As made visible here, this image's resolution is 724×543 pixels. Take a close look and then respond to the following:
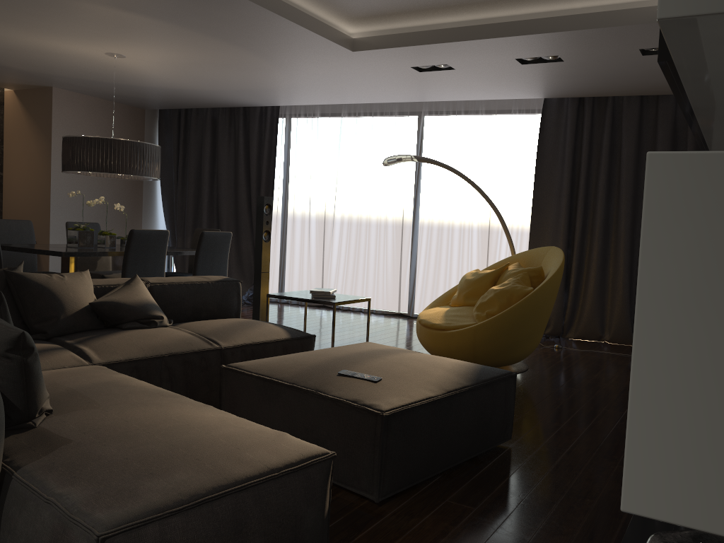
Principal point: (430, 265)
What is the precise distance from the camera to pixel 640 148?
20.6 feet

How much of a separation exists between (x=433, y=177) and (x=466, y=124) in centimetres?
74

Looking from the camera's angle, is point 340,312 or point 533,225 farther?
point 340,312

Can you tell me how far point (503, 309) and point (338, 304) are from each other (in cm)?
122

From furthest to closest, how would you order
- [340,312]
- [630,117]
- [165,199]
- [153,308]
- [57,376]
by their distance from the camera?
[165,199]
[340,312]
[630,117]
[153,308]
[57,376]

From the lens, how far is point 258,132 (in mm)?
8077

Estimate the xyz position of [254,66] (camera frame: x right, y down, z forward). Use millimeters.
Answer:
(-1624, -1839, 5761)

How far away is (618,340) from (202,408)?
5057mm

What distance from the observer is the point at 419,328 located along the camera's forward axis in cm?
502

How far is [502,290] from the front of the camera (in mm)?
4633

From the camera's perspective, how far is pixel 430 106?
7.43 m

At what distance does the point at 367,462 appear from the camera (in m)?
2.41

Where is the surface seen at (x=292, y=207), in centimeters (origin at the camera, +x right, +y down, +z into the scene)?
(-182, -76, 820)

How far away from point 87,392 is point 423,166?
5582 mm

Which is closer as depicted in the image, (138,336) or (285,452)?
(285,452)

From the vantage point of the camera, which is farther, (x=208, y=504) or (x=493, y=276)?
(x=493, y=276)

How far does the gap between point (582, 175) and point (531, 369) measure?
2339mm

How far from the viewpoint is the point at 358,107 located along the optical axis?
773cm

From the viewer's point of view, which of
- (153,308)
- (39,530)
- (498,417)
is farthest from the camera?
(153,308)

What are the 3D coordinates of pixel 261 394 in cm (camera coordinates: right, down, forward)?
(-76, 58, 279)

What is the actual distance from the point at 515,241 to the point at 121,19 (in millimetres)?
4395

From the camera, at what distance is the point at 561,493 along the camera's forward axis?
8.69ft

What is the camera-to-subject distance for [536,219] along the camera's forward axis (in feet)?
21.7
